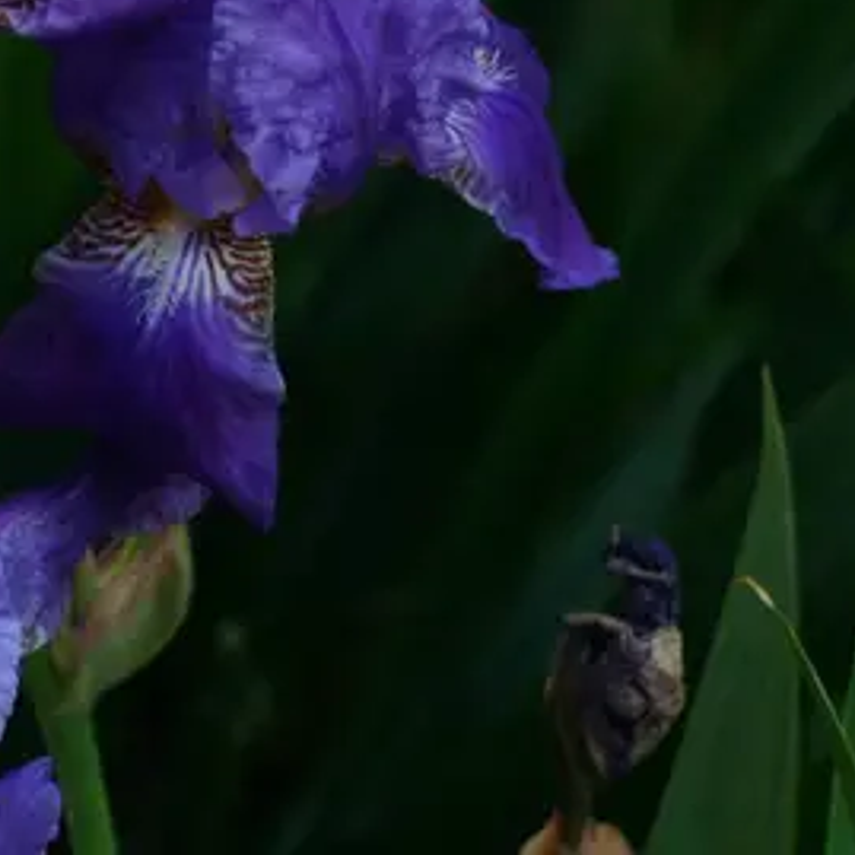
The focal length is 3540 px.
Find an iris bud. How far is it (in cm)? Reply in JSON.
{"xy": [122, 611], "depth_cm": 44.3}
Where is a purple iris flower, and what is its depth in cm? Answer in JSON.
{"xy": [224, 74], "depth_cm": 39.9}
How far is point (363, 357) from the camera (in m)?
0.657
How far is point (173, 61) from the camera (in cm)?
41.1
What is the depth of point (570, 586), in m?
0.606
